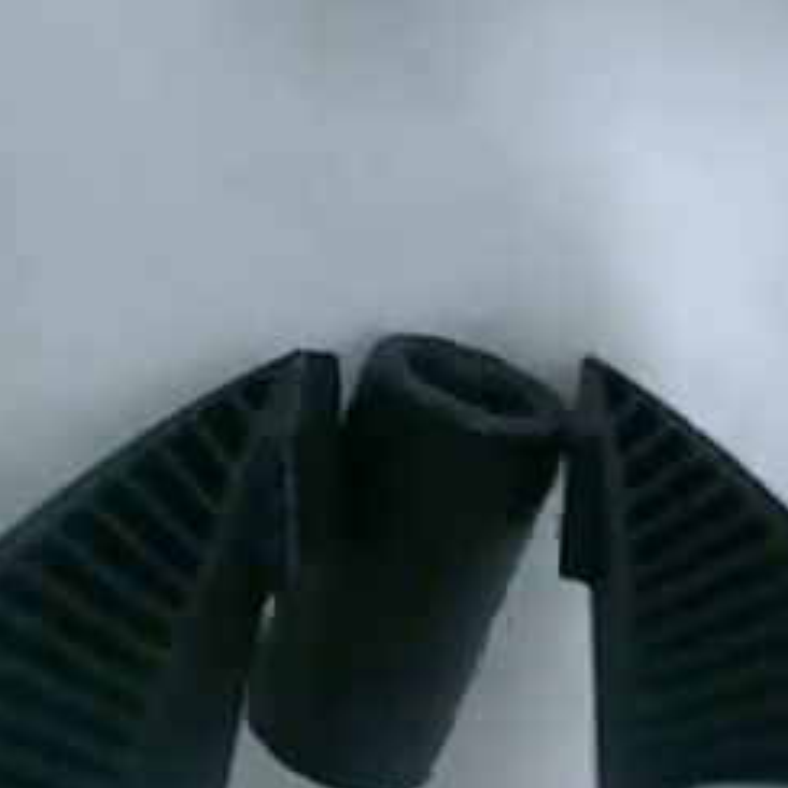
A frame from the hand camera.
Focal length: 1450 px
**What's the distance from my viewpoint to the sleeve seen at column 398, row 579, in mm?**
128

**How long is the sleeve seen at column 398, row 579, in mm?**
45

